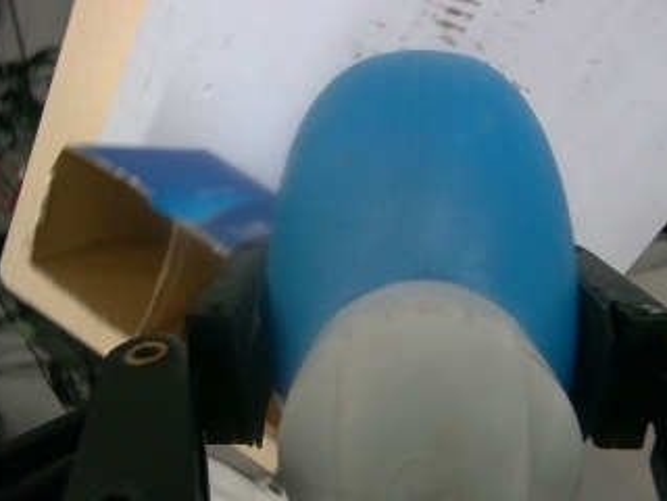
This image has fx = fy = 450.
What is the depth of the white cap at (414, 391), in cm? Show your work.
Actual span: about 3.6 cm
Opposite edges: (290, 391), (561, 391)
Span in pixels = 561 - 290 = 271 px
Distance from the camera = focal length * actual span / span in pixels = 450 * 3.6 / 271 = 6.0 cm
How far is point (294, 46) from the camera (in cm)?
40.6
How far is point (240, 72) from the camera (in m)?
0.423
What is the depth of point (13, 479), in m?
0.064
